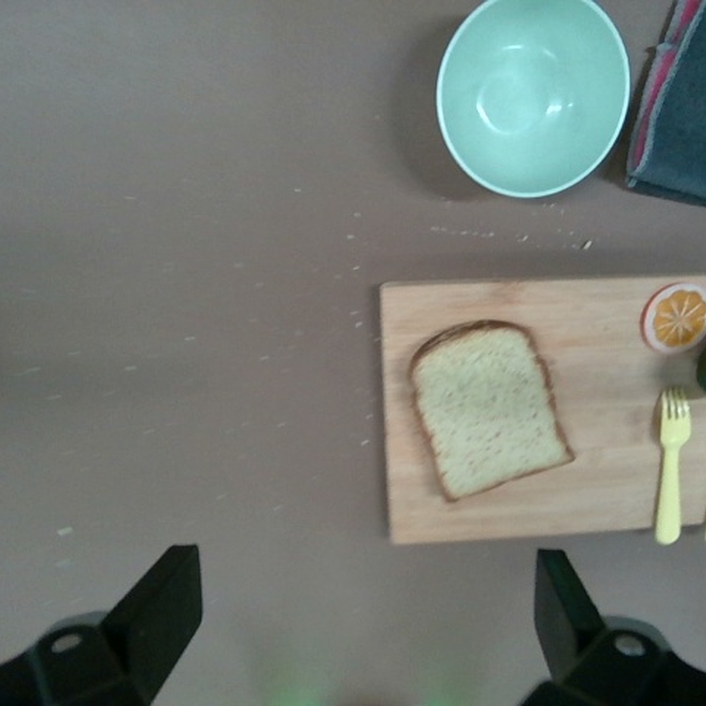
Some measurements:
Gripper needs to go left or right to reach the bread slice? right
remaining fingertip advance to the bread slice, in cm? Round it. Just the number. 28
